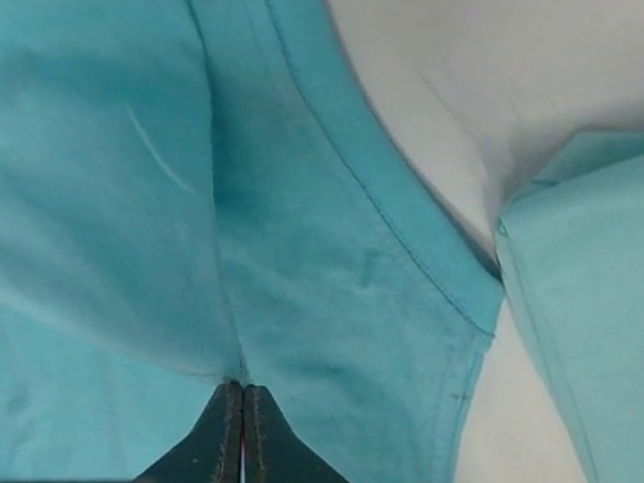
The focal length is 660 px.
1. Could you work out the distance between pixel (312, 223) and pixel (299, 109)? [centimeters]
3.9 centimeters
2. Camera distance of pixel (312, 223)? [centimeters]
22.3 centimeters
3. What's the depth of pixel (537, 294) in this frame? [centimeters]
19.8 centimeters
4. Please tell me the depth of pixel (299, 109) as seen from the camera. [centimeters]
20.6 centimeters
5. depth of pixel (450, 150)
[centimeters]
20.3 centimeters
6. Find out if pixel (399, 10) is farther than 8.5 centimeters from the camera
(yes/no)
yes
7. How much distance separates the camera from pixel (279, 81)? [centimeters]
20.4 centimeters
